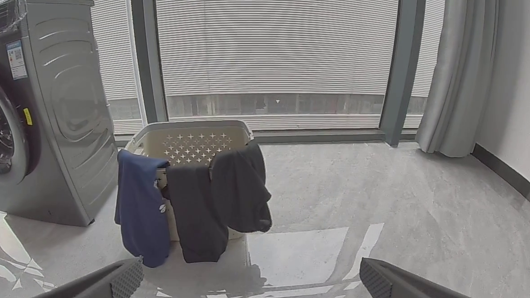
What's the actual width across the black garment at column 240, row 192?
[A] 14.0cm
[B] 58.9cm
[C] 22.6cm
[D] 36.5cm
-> A
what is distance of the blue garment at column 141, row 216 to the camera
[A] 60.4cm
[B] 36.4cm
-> A
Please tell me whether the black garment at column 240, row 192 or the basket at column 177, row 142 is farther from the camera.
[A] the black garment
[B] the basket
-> B
